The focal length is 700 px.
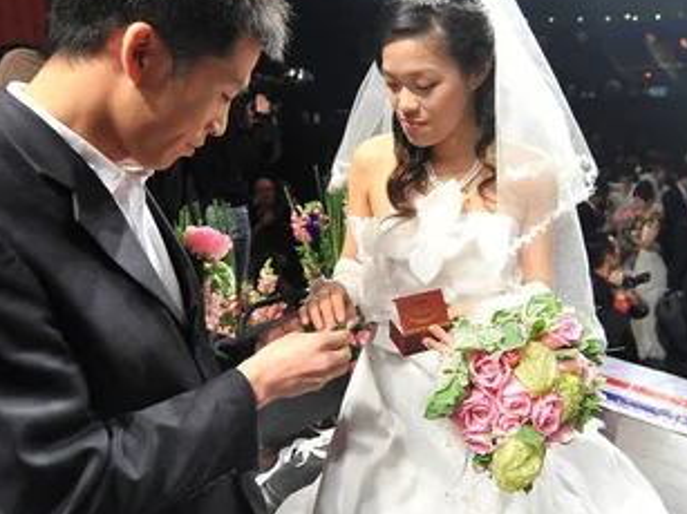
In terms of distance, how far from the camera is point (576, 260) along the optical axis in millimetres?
2084

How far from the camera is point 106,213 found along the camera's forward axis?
102 centimetres

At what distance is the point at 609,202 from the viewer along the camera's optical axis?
6.23 m

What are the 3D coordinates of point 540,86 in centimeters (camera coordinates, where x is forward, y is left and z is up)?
(183, -53, 46)

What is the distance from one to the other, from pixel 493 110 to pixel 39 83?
125 cm

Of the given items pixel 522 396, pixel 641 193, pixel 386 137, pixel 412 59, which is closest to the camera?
pixel 522 396

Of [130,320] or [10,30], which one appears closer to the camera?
[130,320]

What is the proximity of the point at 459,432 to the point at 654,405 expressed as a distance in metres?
2.19

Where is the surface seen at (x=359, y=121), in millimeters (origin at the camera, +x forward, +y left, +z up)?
(2386, -59, 466)

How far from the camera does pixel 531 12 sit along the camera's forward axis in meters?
10.3

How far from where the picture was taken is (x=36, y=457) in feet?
2.91

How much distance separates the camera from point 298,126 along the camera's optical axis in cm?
771

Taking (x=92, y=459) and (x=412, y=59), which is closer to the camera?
(x=92, y=459)

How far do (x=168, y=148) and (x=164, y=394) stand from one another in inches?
14.3

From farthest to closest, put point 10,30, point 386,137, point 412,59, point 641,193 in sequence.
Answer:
point 641,193
point 10,30
point 386,137
point 412,59

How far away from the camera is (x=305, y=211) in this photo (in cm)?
288

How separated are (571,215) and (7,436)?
158 cm

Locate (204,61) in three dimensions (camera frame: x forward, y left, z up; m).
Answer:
(1.01, 0.19, 0.28)

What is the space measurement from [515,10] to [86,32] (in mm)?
1236

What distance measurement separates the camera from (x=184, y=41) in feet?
3.22

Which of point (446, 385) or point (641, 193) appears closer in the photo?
point (446, 385)

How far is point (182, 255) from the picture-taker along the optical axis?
1.26m

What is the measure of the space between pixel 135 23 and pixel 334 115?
7.09 metres
